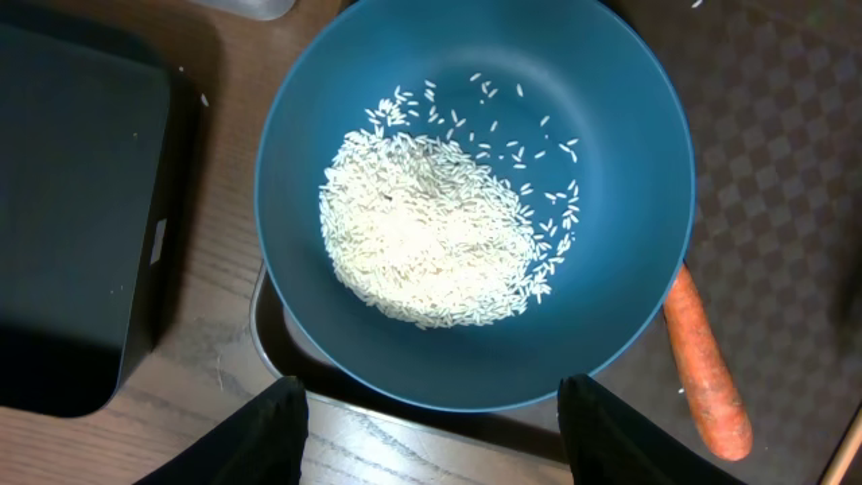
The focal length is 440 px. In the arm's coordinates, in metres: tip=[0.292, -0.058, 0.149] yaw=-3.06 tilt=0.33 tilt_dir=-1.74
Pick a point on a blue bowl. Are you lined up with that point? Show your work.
Blue bowl: pixel (555, 46)
Spot straight below the gripper: (409, 268)
Error right in the picture ≈ 0.071 m
Error up in the picture ≈ 0.114 m
Picture right, in the arm's axes = (cos(yaw), sin(yaw)) = (cos(-3.06), sin(-3.06)) = (-0.997, -0.082)
Picture up, in the arm's axes = (-sin(yaw), cos(yaw)) = (0.082, -0.997)
Move = error right · picture right + error up · picture up = 0.071 · (-0.997, -0.082) + 0.114 · (0.082, -0.997) = (-0.061, -0.119) m
Goal = tip + move = (0.292, -0.058) + (-0.061, -0.119) = (0.231, -0.177) m
Length of the move = √((-0.061)² + (-0.119)²) = 0.134 m
Lined up (within 0.02 m)? 0.134 ≥ 0.02, so no
